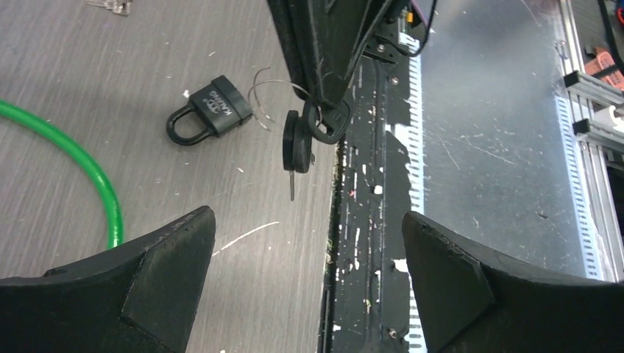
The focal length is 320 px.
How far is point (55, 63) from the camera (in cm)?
31.8
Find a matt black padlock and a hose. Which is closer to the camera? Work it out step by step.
Matt black padlock: at (217, 103), depth ≈ 34.3 cm
Hose: at (26, 119), depth ≈ 28.5 cm
Compare the depths: 28.5 < 34.3
Closer to the camera: hose
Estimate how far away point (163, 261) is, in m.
0.097
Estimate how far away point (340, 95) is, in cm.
13.0
